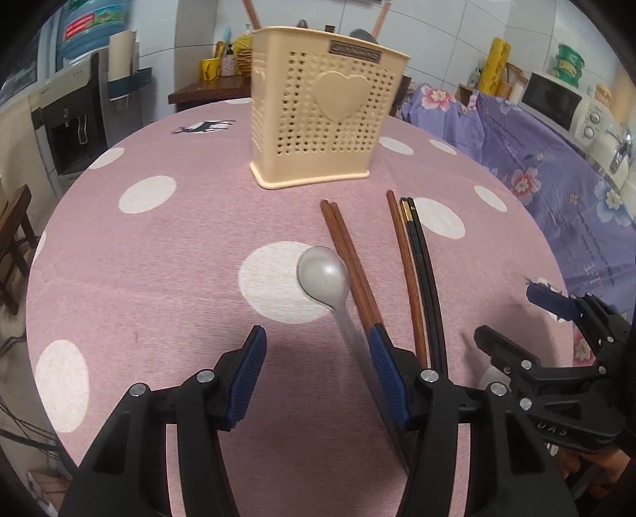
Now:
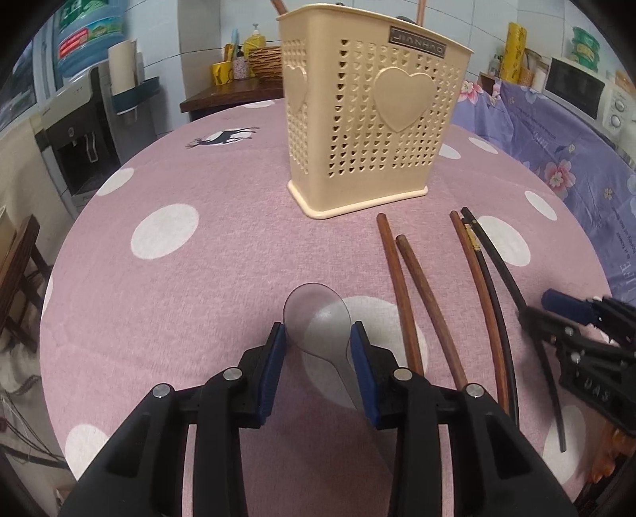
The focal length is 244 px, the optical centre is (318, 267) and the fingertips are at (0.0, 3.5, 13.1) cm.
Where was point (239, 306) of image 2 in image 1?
[198, 244]
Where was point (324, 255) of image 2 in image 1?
[268, 213]
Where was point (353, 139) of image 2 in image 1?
[298, 126]
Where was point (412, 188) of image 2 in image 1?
[353, 171]
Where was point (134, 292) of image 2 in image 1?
[119, 236]
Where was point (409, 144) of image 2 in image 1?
[347, 132]
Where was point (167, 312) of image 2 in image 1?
[143, 249]
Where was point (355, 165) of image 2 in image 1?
[299, 147]
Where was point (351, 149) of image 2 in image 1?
[296, 134]
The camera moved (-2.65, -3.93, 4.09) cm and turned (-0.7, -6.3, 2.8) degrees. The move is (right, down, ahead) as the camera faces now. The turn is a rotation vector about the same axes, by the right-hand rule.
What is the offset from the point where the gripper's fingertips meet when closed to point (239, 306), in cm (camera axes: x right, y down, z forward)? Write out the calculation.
In image 1: (198, 244)
Lens distortion: small
With the camera's turn undone = (198, 244) rotated by (0.7, 6.3, -2.8) degrees = (229, 247)
Disparity in y = 247 − 306 = -59 px
Pixels from centre = 247 − 267 = -20 px
Depth = (focal length × move down − pixels from centre × move ahead) ÷ disparity = (244 × (-3.93) − (-20) × 4.09) ÷ (-59) = (-958.92 − (-81.8)) ÷ (-59) = -877.12 ÷ (-59) = 14.9 cm
Right of the camera ≈ -5.1 cm
Down from the camera ≈ 2.5 cm
Offset = (right, down, depth) − fingertips = (-5.1, 2.5, 14.9) − (0.0, 3.5, 13.1) = (-5.1, -1.0, 1.8) cm
Would the fingertips close on that exact spot? no
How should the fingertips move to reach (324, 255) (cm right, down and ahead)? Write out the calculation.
In image 1: (268, 213)
Lens distortion: small
With the camera's turn undone = (268, 213) rotated by (0.7, 6.3, -2.8) degrees = (293, 213)
Disparity in y = 213 − 255 = -42 px
Pixels from centre = 213 − 267 = -54 px
Depth = (focal length × move down − pixels from centre × move ahead) ÷ disparity = (244 × (-3.93) − (-54) × 4.09) ÷ (-42) = (-958.92 − (-220.86)) ÷ (-42) = -738.06 ÷ (-42) = 17.6 cm
Right of the camera = (x − centre x) × depth ÷ focal length = (324 − 318) × 17.6 ÷ 244 = 0.4 cm
Down from the camera = (y − centre y) × depth ÷ focal length = (255 − 267) × 17.6 ÷ 244 = -0.9 cm
Offset = (right, down, depth) − fingertips = (0.4, -0.9, 17.6) − (0.0, 3.5, 13.1) = (0.4, -4.4, 4.5) cm
Would the fingertips close on that exact spot? no
